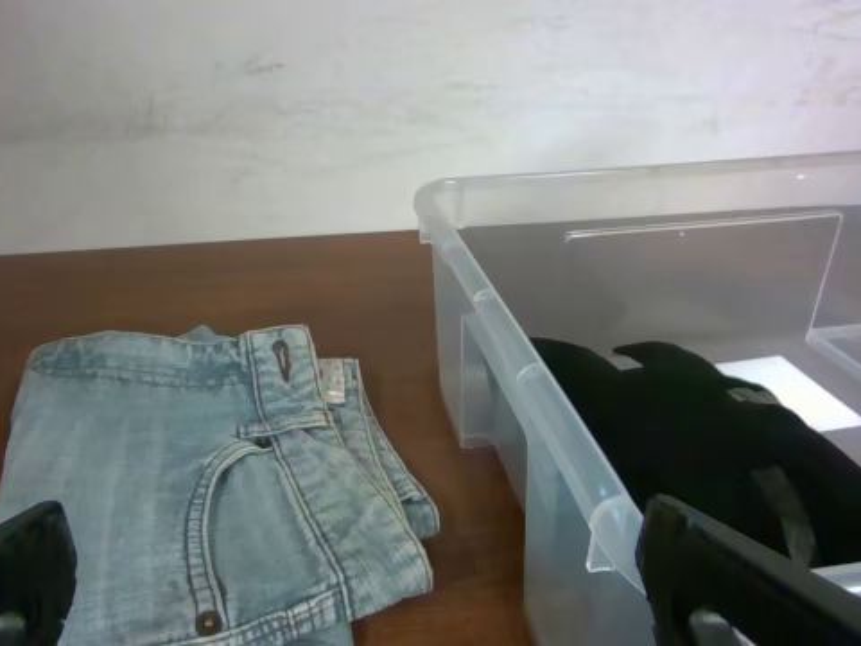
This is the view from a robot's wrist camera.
[INFO] remaining stroke from the jaw tips to the black garment @ (695,433): 13.7 cm
[INFO] the container @ (750,261) from gripper fingertips: 40.0 cm
[INFO] sideways offset of the black garment @ (695,433) from fingertips: 14.8 cm to the right
